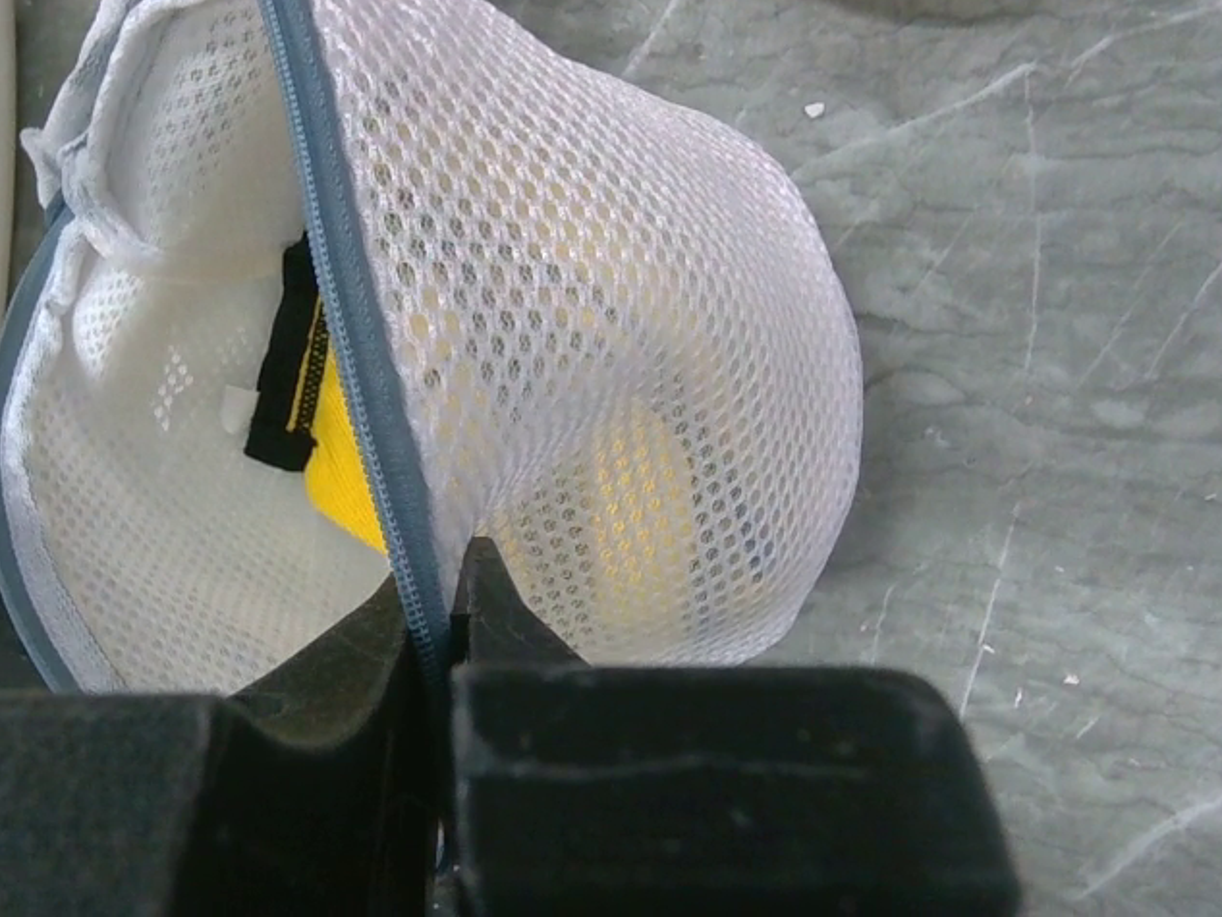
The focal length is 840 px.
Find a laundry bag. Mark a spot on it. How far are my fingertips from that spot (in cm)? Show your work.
Where the fingertips would meet: pixel (457, 555), depth ≈ 14.9 cm
Laundry bag: pixel (431, 309), depth ≈ 10.9 cm
Ahead = object depth - fingertip depth = 10.9 - 14.9 = -4.0 cm
Right of the fingertips ≈ -0.2 cm
Down from the fingertips ≈ -3.7 cm
Total distance = √(ahead² + right² + down²) = √((-4.0)² + (-0.2)² + (-3.7)²) = 5.5 cm
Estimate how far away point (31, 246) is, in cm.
35.2
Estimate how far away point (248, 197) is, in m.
0.19
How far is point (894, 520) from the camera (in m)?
0.21
